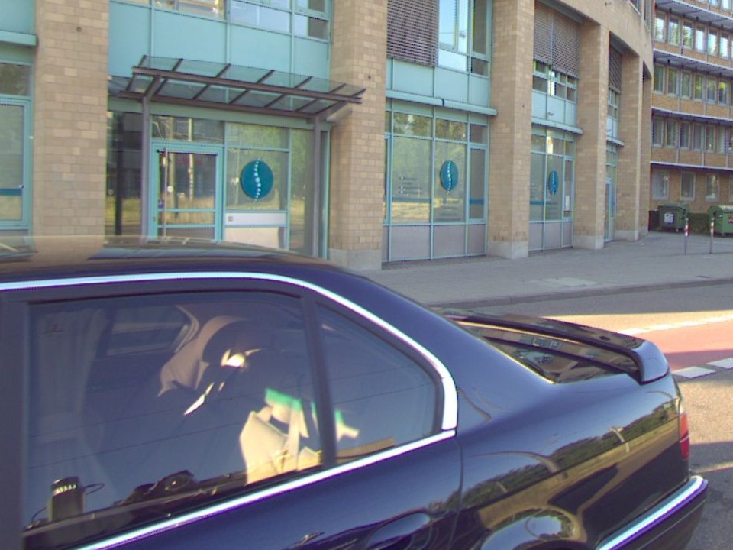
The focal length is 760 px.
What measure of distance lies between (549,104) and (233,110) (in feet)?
35.8

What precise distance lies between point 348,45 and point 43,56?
562cm

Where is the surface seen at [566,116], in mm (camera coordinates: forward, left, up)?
(22256, -6066, 4617)

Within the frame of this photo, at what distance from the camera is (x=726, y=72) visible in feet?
155

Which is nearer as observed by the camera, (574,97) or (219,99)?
(219,99)

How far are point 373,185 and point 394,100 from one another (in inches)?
91.6

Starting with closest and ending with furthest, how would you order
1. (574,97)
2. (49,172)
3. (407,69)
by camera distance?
1. (49,172)
2. (407,69)
3. (574,97)

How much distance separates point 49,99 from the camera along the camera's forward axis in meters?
11.3

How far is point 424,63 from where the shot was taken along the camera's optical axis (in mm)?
16885

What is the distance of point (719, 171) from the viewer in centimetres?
4818

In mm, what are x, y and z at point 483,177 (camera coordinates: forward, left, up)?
(18928, -2995, 2369)

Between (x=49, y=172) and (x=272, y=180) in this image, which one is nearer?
(x=49, y=172)

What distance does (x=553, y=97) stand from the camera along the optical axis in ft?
70.5

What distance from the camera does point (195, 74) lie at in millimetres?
11991

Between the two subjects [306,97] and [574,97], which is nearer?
[306,97]

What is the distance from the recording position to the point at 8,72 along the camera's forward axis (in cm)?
1313

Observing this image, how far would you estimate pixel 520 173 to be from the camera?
18724mm

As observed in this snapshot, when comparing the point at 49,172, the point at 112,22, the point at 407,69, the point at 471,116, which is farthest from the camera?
the point at 471,116

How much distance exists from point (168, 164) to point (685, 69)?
3996 centimetres

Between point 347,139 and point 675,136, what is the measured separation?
3656 centimetres

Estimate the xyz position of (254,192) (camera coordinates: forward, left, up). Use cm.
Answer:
(1429, 206, 150)

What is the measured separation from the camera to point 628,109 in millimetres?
27356

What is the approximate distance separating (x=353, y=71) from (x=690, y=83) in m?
38.2
